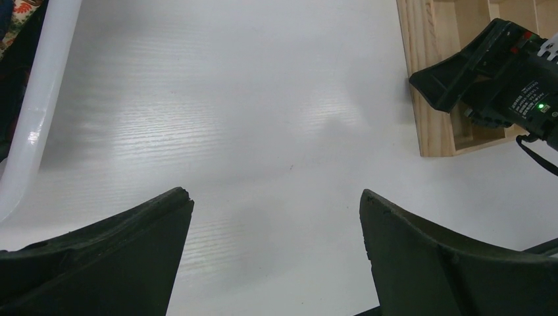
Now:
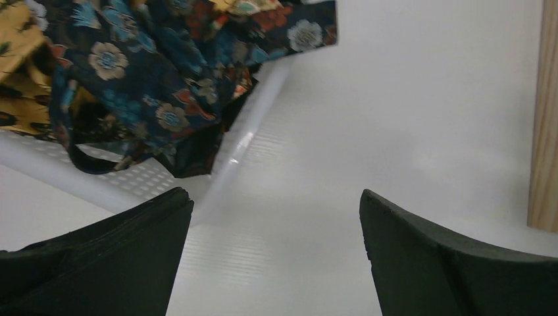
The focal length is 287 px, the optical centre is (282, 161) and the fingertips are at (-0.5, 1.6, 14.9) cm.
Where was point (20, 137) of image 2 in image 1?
out of view
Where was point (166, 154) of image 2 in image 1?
out of view
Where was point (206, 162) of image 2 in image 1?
[5, 138]
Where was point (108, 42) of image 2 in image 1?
out of view
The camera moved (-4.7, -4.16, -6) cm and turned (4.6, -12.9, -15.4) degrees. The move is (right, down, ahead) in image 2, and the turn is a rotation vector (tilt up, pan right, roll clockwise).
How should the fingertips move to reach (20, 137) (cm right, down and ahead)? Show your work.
Same point in image 1: out of view, so can't triangulate
Depth by eye ≈ 22.4 cm
Right of the camera ≈ -20.8 cm
Down from the camera ≈ -1.9 cm
From the fingertips = (right, down, depth) − fingertips = (-20.8, -1.9, 22.4) − (-0.5, 1.6, 14.9) = (-20.3, -3.5, 7.5) cm
Between the fingers? no
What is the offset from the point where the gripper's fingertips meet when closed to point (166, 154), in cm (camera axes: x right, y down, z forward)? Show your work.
Same point in image 1: out of view, so can't triangulate
Depth by eye ≈ 28.5 cm
Right of the camera = (x − centre x) × depth / focal length = (166 − 282) × 28.5 / 287 = -11.5 cm
Down from the camera = (y − centre y) × depth / focal length = (154 − 161) × 28.5 / 287 = -0.7 cm
From the fingertips = (right, down, depth) − fingertips = (-11.5, -0.7, 28.5) − (-0.5, 1.6, 14.9) = (-11.0, -2.3, 13.6) cm
Between the fingers? no
